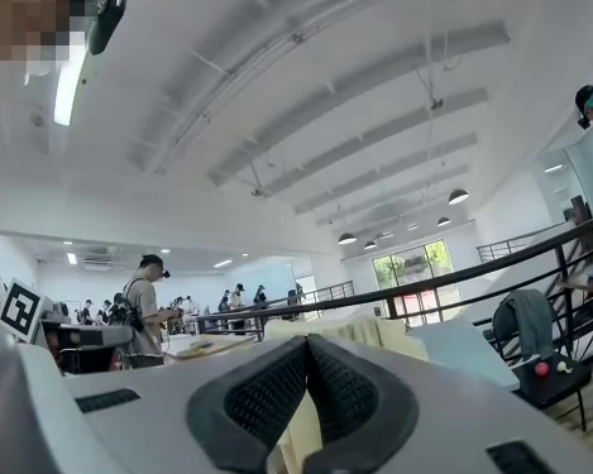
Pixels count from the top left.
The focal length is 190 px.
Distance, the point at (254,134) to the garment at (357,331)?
11.3 ft
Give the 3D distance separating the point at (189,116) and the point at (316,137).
7.5 ft
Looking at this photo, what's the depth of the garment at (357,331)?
1.1 ft
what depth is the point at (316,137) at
11.4 ft
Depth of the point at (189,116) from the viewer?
6.9 ft
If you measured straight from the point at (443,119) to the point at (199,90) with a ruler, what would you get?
14.5 ft
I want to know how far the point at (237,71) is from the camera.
5.5 ft
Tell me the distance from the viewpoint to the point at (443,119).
9.8 ft
